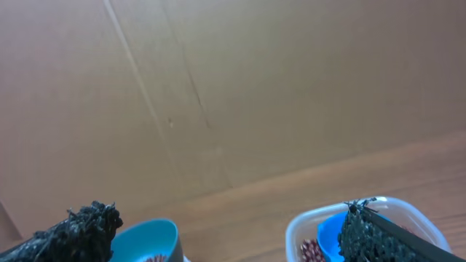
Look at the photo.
Question: What planar nudge makes the fingers point straight at the round teal bowl near [149, 239]?
Answer: 14 cm to the left / 27 cm down

Question: Would the hand remain short of the round teal bowl near [149, 239] following a 12 cm forward move along its axis?
Answer: Yes

